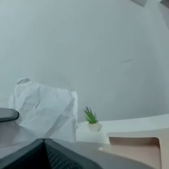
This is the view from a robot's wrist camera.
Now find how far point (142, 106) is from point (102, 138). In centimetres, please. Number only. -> 54.6
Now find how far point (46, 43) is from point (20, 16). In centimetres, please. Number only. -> 37.3
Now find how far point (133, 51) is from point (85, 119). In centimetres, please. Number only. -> 62.3
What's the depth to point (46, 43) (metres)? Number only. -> 0.778
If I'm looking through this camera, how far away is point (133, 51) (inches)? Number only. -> 33.4
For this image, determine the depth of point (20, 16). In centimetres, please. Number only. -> 74.2
